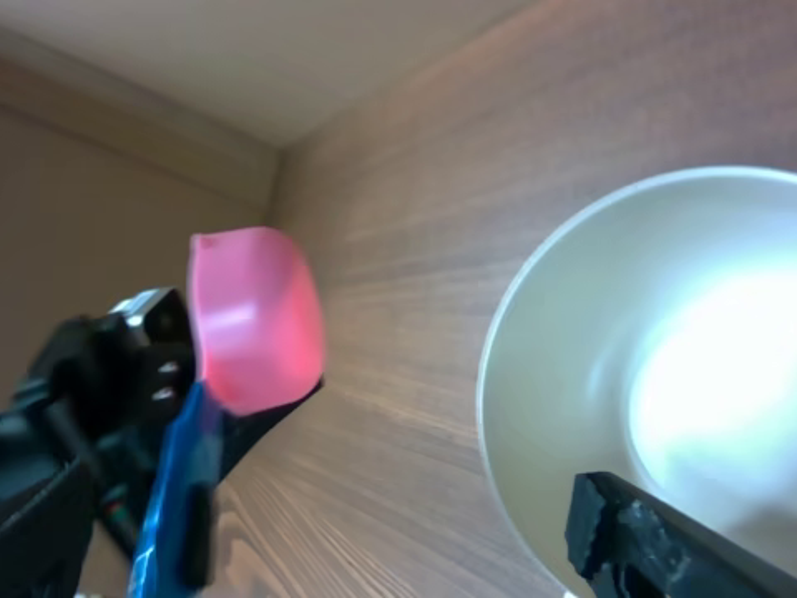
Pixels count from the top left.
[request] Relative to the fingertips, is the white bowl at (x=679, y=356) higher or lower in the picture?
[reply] Higher.
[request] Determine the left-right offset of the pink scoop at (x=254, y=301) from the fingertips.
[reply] 3.0 centimetres to the left.
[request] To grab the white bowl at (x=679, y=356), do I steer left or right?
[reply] Right.
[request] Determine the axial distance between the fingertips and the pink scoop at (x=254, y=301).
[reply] 9.6 centimetres.
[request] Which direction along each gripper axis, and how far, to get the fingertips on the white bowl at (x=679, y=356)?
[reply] 15.9 centimetres to the right; 5.8 centimetres down; 14.7 centimetres forward.
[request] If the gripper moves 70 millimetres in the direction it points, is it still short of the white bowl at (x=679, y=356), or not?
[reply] Yep.
